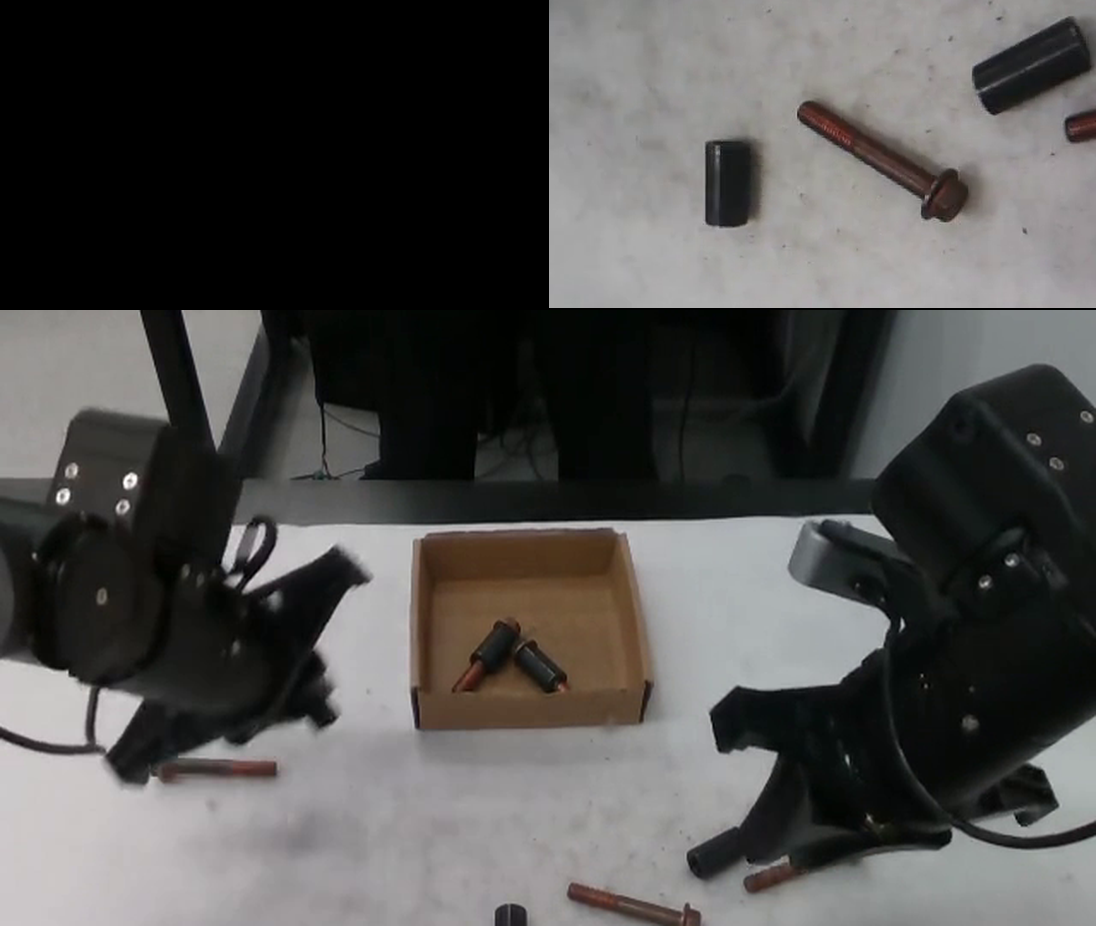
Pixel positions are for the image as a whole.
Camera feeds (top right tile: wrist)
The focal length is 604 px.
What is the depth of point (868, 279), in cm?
24.9
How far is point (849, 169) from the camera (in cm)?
24.2
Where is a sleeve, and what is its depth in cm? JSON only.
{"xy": [729, 180], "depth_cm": 25.1}
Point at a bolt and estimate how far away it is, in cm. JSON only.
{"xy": [881, 162], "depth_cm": 22.4}
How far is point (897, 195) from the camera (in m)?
0.236
